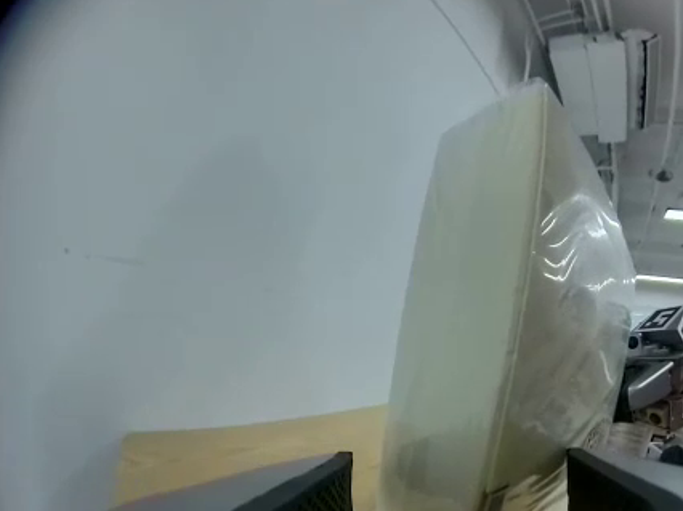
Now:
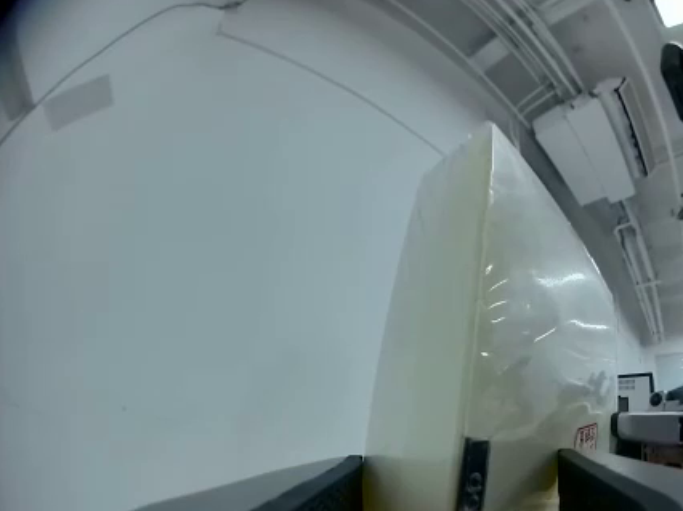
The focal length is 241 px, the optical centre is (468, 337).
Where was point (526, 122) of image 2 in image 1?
[543, 38]
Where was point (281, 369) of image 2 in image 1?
[273, 202]
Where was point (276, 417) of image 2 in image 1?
[261, 259]
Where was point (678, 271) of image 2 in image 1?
[639, 229]
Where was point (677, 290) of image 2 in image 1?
[630, 247]
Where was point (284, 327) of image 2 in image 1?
[283, 156]
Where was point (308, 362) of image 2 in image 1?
[304, 201]
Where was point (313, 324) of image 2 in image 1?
[315, 160]
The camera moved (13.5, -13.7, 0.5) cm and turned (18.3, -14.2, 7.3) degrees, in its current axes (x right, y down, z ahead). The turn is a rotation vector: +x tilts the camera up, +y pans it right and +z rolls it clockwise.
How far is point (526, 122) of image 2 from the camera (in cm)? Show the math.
In image 1: (543, 38)
Lens distortion: too large to triangulate
Depth ≈ 143.4 cm
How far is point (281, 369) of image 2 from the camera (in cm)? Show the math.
In image 1: (273, 202)
Lens distortion: too large to triangulate
Depth ≈ 43.3 cm
